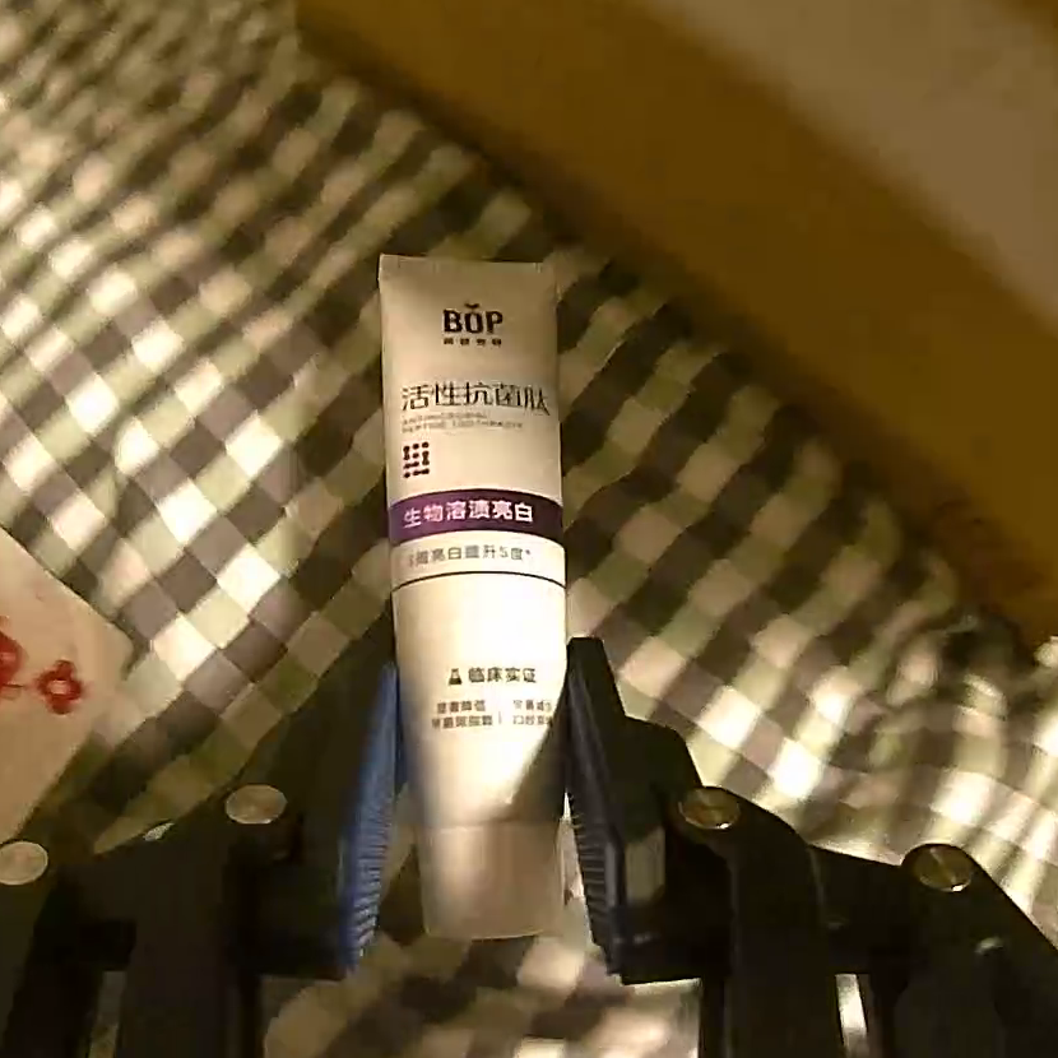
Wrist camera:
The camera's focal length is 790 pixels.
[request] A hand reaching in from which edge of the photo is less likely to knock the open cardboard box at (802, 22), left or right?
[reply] left
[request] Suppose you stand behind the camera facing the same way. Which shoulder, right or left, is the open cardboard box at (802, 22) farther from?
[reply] left
